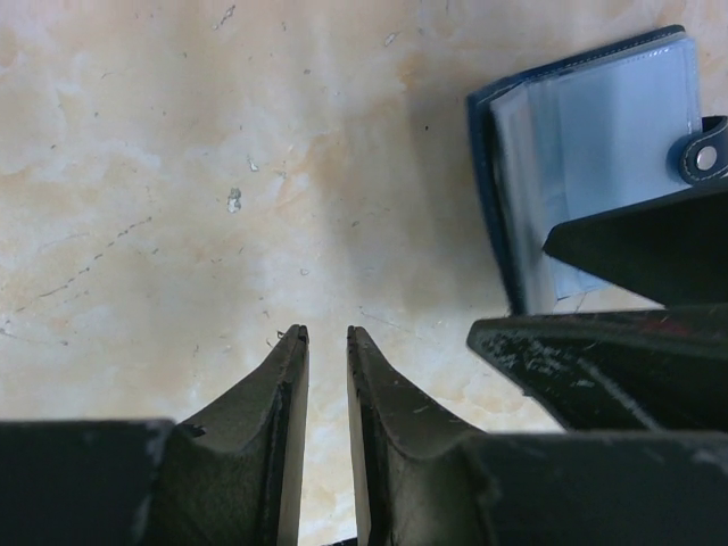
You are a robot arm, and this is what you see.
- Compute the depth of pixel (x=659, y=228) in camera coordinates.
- Around 174 millimeters.
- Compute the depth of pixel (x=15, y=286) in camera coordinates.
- Around 165 millimeters.
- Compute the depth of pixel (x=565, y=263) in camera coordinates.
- Around 202 millimeters.
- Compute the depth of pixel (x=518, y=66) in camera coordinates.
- Around 208 millimeters.
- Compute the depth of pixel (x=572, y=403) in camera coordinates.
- Around 140 millimeters.
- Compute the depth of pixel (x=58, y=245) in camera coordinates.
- Around 167 millimeters.
